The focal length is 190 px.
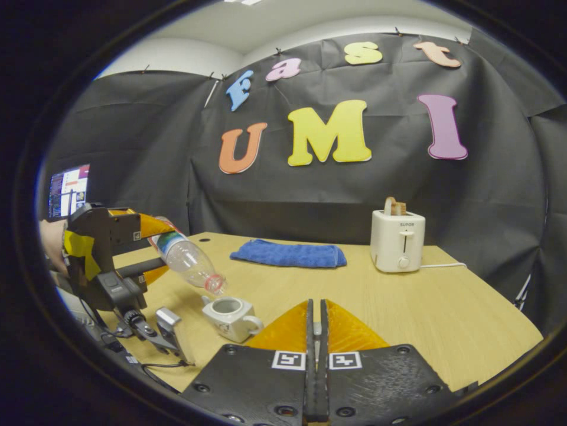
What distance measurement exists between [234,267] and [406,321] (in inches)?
17.76

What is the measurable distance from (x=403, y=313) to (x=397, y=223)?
23.2cm

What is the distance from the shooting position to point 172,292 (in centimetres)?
34.0

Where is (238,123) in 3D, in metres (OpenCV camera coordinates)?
(-0.284, -0.580, 0.964)

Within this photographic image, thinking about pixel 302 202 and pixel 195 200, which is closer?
pixel 302 202

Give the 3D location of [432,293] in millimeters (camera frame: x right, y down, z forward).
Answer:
(292, 190, 257)

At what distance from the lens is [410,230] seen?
0.36 m

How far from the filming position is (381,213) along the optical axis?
47.8 centimetres

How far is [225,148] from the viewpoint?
993 millimetres

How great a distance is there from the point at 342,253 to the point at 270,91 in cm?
99.9

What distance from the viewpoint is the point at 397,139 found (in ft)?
1.68

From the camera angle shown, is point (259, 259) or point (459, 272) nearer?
point (459, 272)

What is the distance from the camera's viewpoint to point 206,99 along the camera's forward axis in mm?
1141

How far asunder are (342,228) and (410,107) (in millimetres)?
596

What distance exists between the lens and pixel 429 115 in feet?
1.33

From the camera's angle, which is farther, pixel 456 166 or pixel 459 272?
pixel 456 166

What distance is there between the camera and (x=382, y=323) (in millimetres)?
215

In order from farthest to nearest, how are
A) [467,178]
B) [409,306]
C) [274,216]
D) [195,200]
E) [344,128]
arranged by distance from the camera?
[195,200], [274,216], [344,128], [467,178], [409,306]

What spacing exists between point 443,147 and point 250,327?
71.8 centimetres

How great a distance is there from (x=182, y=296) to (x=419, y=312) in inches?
18.32

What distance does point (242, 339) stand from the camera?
0.20 metres

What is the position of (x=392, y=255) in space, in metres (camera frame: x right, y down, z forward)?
(0.257, 0.116, 0.384)

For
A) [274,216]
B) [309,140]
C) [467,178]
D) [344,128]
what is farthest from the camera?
[274,216]
